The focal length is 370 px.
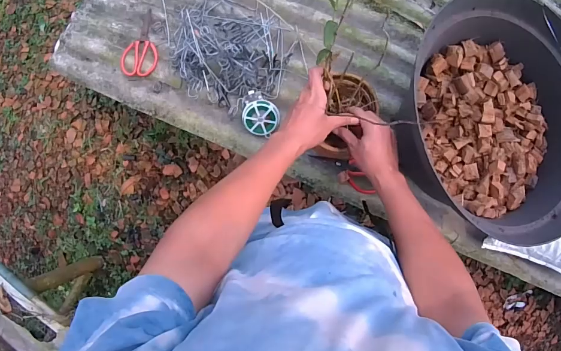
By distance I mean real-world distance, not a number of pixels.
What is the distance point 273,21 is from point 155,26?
1.022 feet

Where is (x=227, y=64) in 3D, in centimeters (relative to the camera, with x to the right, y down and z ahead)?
(-12.1, -25.4, 81.3)

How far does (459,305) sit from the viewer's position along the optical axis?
0.39 metres

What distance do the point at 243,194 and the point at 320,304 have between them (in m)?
0.20

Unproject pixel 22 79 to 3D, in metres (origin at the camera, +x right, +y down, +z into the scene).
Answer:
(-1.257, -0.465, 1.439)

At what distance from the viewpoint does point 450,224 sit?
0.85m

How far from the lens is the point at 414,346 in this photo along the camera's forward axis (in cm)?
24.9

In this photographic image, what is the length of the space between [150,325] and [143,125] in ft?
4.38

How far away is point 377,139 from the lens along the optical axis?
0.59 metres

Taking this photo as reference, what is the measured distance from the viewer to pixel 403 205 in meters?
0.52

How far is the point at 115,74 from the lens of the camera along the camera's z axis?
87.0 centimetres

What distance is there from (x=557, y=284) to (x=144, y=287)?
111.8 centimetres

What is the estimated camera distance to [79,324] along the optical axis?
0.30 meters

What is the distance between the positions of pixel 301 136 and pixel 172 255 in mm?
282

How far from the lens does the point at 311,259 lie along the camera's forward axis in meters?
0.40

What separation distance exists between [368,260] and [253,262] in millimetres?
137

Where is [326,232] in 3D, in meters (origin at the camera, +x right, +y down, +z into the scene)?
(0.057, 0.071, 0.455)

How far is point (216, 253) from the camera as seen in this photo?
15.97 inches
